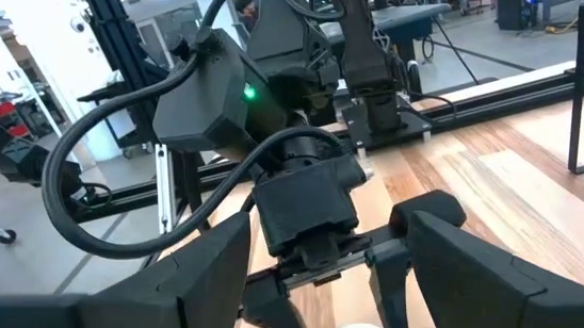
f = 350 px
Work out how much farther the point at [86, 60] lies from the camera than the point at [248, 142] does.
327.4 cm

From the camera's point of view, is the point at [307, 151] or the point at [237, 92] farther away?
The point at [307, 151]

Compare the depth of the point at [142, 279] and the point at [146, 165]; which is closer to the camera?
The point at [142, 279]

